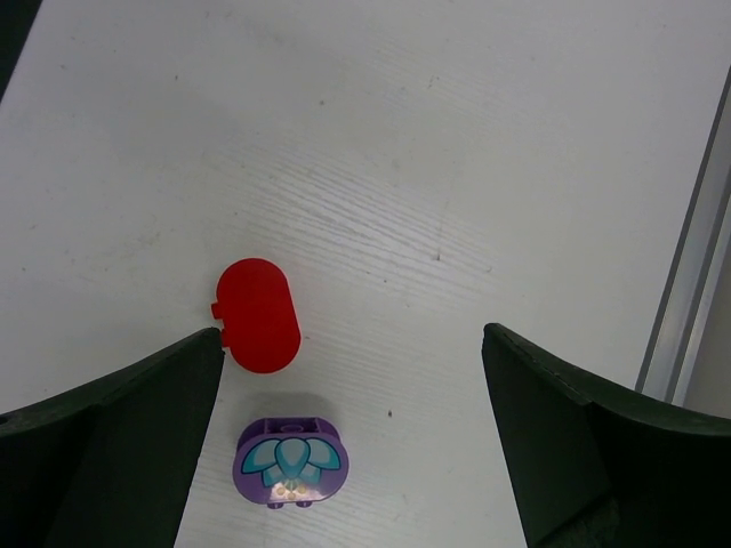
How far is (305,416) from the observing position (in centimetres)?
28.0

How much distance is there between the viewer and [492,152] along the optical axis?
30.9 centimetres

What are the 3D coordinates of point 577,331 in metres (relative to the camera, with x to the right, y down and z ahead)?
(0.150, 0.039, 0.322)

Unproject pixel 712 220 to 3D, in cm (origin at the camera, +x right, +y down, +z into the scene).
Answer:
(27.2, -4.4, 35.2)

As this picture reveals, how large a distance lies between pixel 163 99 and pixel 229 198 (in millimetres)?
68

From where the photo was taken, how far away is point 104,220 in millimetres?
257

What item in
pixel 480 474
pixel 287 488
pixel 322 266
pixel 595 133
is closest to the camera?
pixel 287 488

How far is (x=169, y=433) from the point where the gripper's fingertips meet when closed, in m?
0.062

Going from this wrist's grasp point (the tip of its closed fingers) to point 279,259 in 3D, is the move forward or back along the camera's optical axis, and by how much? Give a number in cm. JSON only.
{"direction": "forward", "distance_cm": 12.9}

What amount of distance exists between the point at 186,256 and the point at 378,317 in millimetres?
123

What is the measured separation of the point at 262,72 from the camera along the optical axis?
0.909ft

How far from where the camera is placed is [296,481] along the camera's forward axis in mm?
247

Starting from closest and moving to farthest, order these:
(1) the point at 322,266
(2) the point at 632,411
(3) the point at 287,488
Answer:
1. (2) the point at 632,411
2. (3) the point at 287,488
3. (1) the point at 322,266

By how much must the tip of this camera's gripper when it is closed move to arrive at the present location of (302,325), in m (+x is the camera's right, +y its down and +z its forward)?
(-0.035, 0.011, 0.131)

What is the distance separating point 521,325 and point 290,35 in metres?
0.243

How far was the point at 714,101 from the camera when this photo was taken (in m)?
0.351

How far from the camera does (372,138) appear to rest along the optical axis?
0.956ft

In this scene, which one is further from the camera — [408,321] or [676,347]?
[676,347]

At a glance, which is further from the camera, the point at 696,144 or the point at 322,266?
the point at 696,144

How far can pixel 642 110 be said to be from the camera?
33.6cm

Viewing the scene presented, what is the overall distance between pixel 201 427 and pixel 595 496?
0.102 meters

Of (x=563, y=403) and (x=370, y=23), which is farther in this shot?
(x=370, y=23)

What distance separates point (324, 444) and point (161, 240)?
151 millimetres

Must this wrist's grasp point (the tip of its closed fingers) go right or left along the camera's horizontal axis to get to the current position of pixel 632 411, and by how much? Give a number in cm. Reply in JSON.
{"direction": "right", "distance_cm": 5.0}

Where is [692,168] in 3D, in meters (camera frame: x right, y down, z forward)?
(0.252, -0.084, 0.345)

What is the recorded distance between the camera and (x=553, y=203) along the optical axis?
0.319m

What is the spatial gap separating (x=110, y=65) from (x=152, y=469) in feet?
0.824
